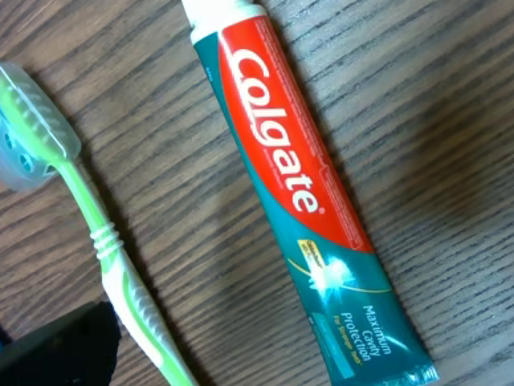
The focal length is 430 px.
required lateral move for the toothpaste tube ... right
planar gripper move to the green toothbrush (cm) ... left by 9.1, up by 3.4
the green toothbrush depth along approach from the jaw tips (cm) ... 5.2
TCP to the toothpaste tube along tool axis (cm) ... 2.5
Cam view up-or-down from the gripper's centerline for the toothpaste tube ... down
